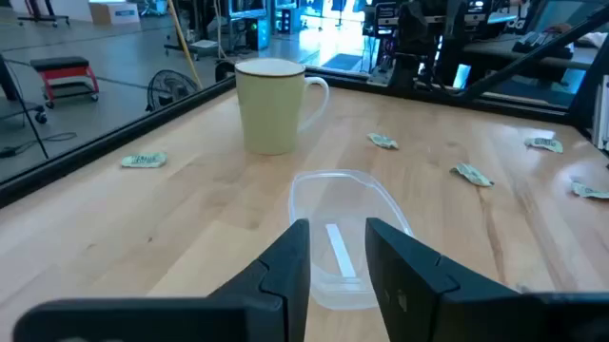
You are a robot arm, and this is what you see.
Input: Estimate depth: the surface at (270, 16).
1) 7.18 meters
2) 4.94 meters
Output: 2
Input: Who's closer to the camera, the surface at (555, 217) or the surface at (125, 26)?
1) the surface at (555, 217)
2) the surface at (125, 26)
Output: 1
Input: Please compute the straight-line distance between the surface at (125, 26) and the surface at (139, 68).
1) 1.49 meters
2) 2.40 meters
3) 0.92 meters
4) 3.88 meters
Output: 2
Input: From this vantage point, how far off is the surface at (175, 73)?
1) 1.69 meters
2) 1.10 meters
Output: 1
